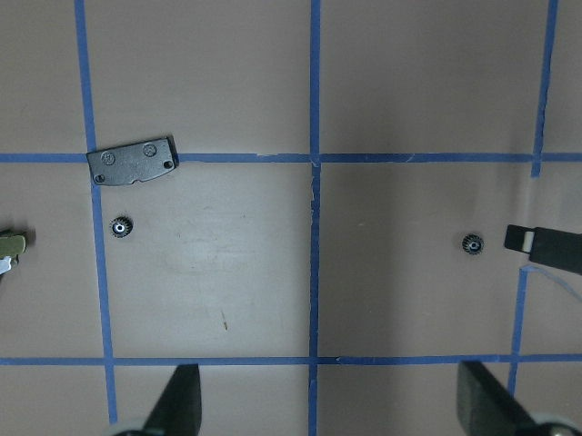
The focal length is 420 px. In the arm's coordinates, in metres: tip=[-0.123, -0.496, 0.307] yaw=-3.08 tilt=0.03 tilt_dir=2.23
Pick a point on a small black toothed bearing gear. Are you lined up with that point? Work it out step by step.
Small black toothed bearing gear: at (122, 226)
Spot straight below the gripper: (301, 231)
Gap right in the picture ≈ -0.196 m
Gap up in the picture ≈ 0.011 m
Picture right, in the arm's axes = (cos(yaw), sin(yaw)) = (cos(-3.08), sin(-3.08)) = (-0.998, -0.062)
Picture up, in the arm's axes = (-sin(yaw), cos(yaw)) = (0.062, -0.998)
Move = gap right * picture right + gap up * picture up = -0.196 * (-0.998, -0.062) + 0.011 * (0.062, -0.998) = (0.196, 0.001) m
Goal = tip + move = (-0.123, -0.496) + (0.196, 0.001) = (0.073, -0.495) m
Distance to move = sqrt(0.196^2 + 0.001^2) = 0.196 m
Lined up (within 0.02 m)? 0.196 >= 0.02, so no
